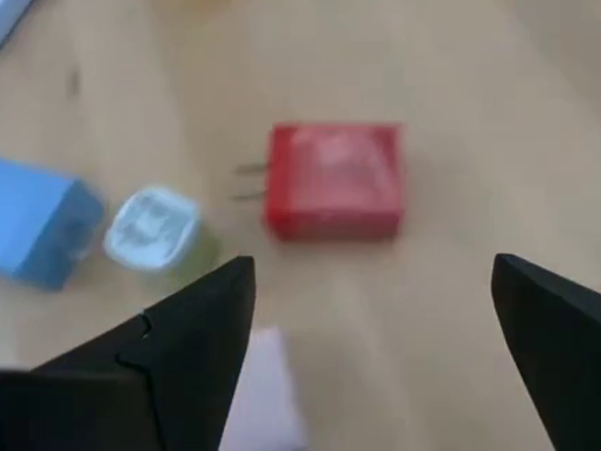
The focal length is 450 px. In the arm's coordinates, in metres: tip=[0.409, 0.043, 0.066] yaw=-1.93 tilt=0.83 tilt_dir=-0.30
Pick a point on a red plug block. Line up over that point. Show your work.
Red plug block: at (336, 181)
Where the gripper would land: (376, 336)
Error right in the image ≈ -0.013 m
Error up in the image ≈ 0.056 m
Image right, in the arm's axes = (cos(yaw), sin(yaw)) = (cos(-1.93), sin(-1.93)) = (-0.352, -0.936)
Image up, in the arm's axes = (-sin(yaw), cos(yaw)) = (0.936, -0.352)
Move = error right × image right + error up × image up = -0.013 × (-0.352, -0.936) + 0.056 × (0.936, -0.352) = (0.057, -0.008) m
Target = tip + move = (0.409, 0.043) + (0.057, -0.008) = (0.466, 0.035) m
Length of the move = √(0.057² + (-0.008)²) = 0.058 m
Lined up before moving (within 0.02 m)? 0.058 ≥ 0.02, so no
